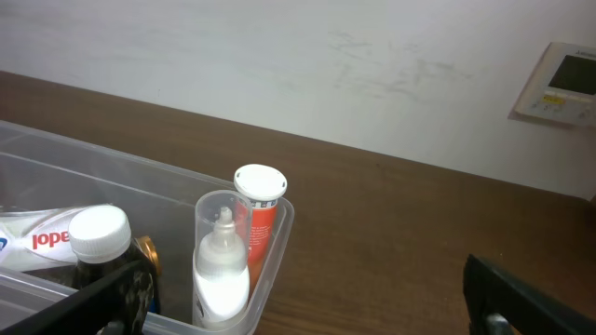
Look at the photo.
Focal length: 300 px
Identify the one closer to the camera: the wall-mounted panel at pixel (563, 85) or the tube at pixel (258, 214). Return JSON.
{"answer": "tube"}
Okay, the white cap at pixel (99, 234) versus point (88, 151): which one's closer to the camera? Return JSON.
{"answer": "white cap at pixel (99, 234)"}
Guess how far point (429, 238) is from the lens. Report lengths in centimeters. Return JSON.
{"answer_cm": 40.8}
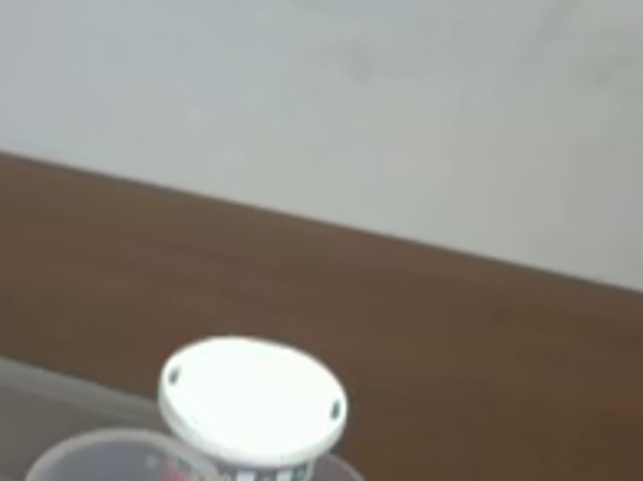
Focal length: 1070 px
Guess how far point (446, 54) is from the lens. Report lengths in centimeters. Return JSON.
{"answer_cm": 59.2}
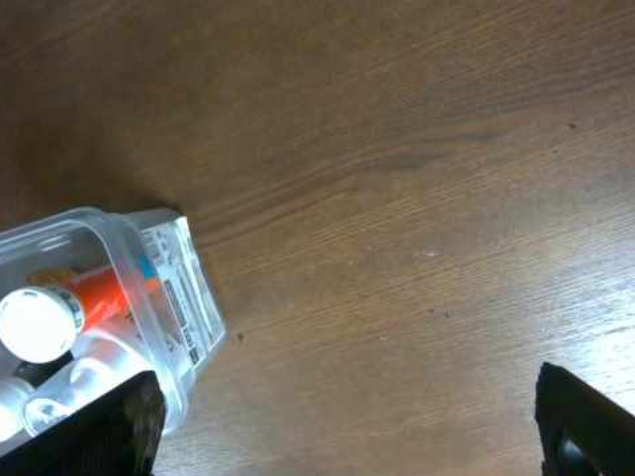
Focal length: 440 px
Guess how far the container at pixel (123, 265) is from the lens. Report lengths in centimeters. Return JSON.
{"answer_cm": 22.7}
